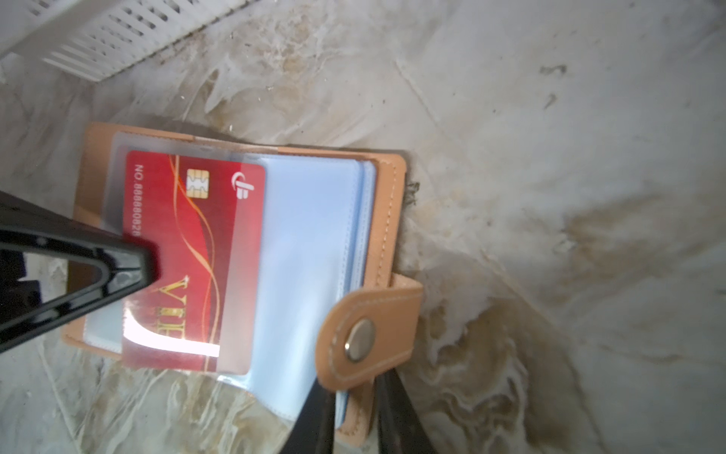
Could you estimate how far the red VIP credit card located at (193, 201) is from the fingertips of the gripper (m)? 0.095 meters
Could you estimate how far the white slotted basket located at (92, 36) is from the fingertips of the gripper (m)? 0.193 meters
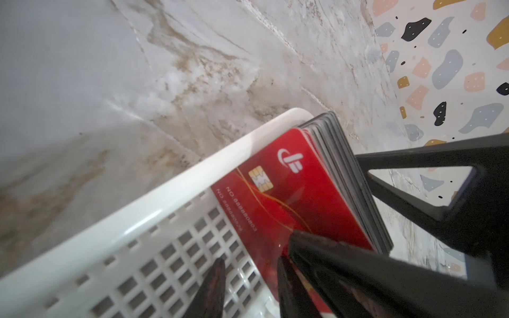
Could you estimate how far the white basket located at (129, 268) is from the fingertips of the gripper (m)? 0.056 meters
